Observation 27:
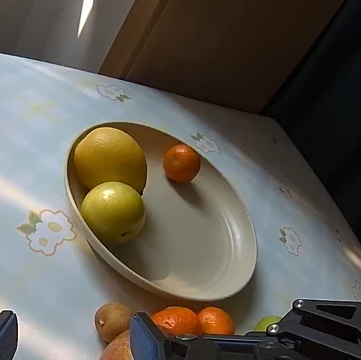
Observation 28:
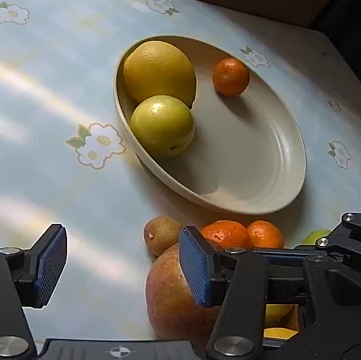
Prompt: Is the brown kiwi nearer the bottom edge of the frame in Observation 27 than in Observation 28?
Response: yes

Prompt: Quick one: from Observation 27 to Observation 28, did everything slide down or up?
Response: up

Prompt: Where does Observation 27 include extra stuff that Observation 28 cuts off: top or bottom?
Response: top

